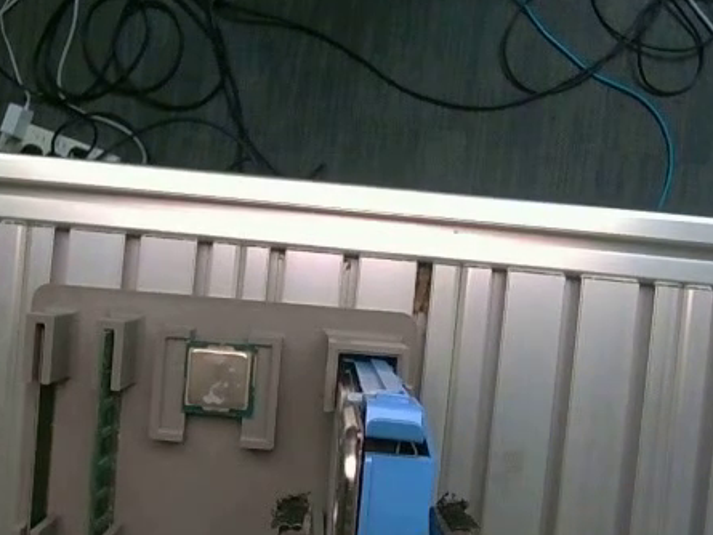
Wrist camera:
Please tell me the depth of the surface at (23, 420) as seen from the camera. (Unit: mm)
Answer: The surface at (23, 420) sits about 319 millimetres away.
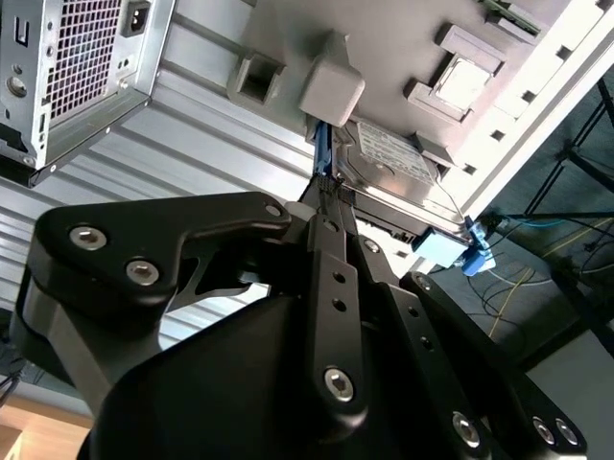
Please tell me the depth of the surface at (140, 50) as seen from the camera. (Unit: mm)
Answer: The surface at (140, 50) sits about 310 millimetres away.
